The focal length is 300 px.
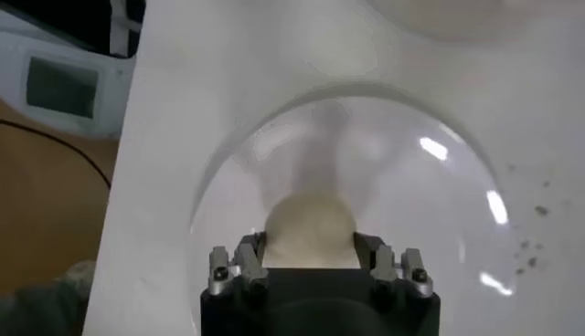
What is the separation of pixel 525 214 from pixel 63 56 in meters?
0.99

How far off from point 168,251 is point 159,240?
0.045 ft

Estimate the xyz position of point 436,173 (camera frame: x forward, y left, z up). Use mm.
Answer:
(293, -138, -4)

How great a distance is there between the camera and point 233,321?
12.7cm

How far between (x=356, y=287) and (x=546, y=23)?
360mm

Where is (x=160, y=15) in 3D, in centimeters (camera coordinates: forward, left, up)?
(29.0, 13.2, 15.1)

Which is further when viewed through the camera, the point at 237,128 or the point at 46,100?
the point at 46,100

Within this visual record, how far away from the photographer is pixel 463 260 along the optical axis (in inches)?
12.00

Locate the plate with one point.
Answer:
(411, 183)

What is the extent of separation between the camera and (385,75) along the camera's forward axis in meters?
0.30

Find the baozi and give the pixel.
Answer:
(309, 228)

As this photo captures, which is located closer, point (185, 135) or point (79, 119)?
point (185, 135)

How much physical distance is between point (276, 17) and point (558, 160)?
33.4cm

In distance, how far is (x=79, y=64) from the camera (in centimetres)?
74.8

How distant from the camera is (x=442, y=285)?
0.996 feet

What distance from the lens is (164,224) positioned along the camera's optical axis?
0.945ft

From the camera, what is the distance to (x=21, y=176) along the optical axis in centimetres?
97.3

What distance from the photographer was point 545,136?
31.8cm

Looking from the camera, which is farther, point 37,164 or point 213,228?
point 37,164
